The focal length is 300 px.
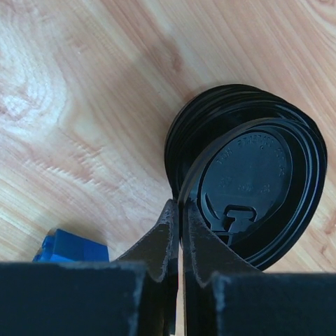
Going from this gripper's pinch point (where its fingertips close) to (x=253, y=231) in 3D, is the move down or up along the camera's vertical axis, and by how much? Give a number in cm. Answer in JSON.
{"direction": "down", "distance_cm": 1.9}

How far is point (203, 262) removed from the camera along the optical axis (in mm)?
76

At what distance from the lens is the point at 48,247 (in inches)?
7.55

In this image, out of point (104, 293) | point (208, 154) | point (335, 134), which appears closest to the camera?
point (104, 293)

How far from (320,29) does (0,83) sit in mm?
215

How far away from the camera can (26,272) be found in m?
0.03

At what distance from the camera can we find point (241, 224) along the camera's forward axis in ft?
0.57

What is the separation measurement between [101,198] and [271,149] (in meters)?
0.12

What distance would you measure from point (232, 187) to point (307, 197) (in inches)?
1.94

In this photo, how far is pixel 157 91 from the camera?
19.8cm

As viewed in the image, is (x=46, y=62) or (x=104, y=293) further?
(x=46, y=62)

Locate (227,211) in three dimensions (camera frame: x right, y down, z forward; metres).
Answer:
(0.033, 0.024, 0.167)

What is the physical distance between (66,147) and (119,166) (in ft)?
0.12

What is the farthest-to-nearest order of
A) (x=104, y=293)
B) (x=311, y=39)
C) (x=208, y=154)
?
(x=311, y=39), (x=208, y=154), (x=104, y=293)

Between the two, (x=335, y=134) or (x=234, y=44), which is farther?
(x=335, y=134)

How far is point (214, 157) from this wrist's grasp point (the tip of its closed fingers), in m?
0.03

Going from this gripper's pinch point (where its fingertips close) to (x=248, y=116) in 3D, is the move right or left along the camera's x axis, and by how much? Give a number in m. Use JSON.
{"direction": "right", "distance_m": 0.036}

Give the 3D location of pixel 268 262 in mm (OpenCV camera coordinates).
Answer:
(59, 55, 173)

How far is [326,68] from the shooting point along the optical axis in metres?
0.22

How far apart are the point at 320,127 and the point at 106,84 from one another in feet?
0.56

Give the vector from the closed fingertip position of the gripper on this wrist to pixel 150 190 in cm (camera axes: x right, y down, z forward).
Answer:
(-1.9, -0.3, 6.9)

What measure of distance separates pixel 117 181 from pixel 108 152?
21 mm

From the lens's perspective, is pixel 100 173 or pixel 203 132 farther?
pixel 100 173

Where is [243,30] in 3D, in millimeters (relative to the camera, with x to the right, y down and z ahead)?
(50, -92, 200)

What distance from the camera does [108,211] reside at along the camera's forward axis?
21.6cm

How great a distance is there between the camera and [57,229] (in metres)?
0.21

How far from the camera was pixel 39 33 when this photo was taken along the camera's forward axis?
0.17m
